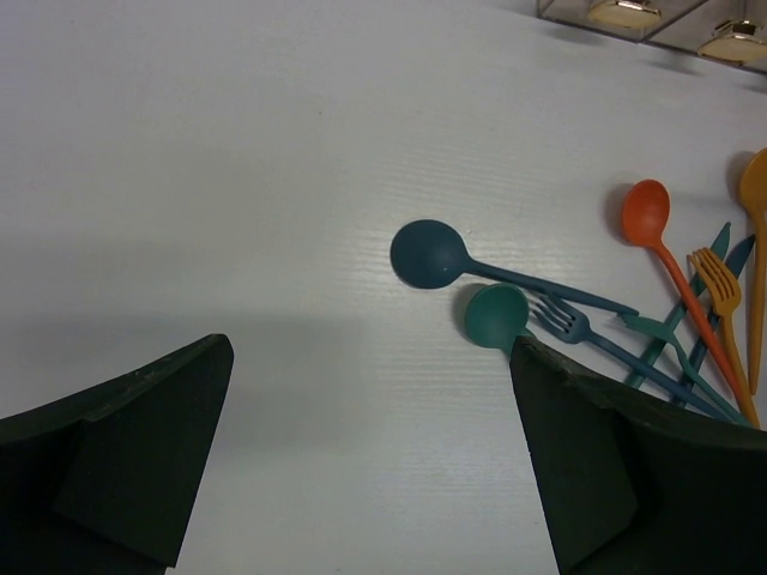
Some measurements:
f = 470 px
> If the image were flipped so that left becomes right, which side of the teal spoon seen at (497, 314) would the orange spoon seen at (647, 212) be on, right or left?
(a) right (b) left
b
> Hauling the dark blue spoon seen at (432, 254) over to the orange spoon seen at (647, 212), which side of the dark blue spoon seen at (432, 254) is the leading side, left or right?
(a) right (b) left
a
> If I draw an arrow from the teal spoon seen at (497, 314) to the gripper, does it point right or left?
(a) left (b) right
a
